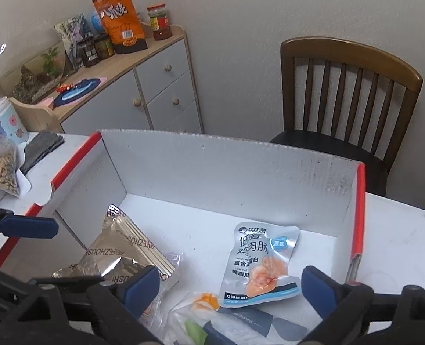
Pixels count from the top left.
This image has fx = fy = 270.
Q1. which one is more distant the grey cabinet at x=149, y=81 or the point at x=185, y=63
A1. point at x=185, y=63

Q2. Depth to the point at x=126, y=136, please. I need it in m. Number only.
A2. 0.29

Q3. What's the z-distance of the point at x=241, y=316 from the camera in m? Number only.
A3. 0.19

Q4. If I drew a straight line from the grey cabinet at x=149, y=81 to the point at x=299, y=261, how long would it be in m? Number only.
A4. 0.74

